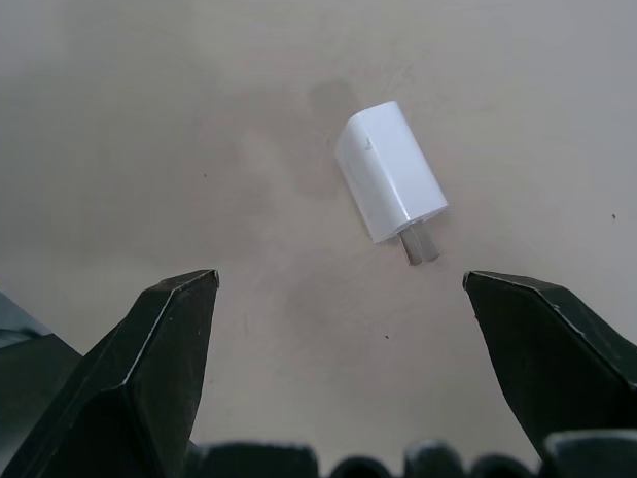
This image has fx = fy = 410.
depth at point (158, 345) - 0.065 metres.
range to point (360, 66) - 0.199 metres.
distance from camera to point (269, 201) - 0.178 metres.
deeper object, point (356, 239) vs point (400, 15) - Point (400, 15).
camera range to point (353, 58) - 0.200 metres.
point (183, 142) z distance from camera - 0.177 metres.
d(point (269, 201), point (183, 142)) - 0.045 metres.
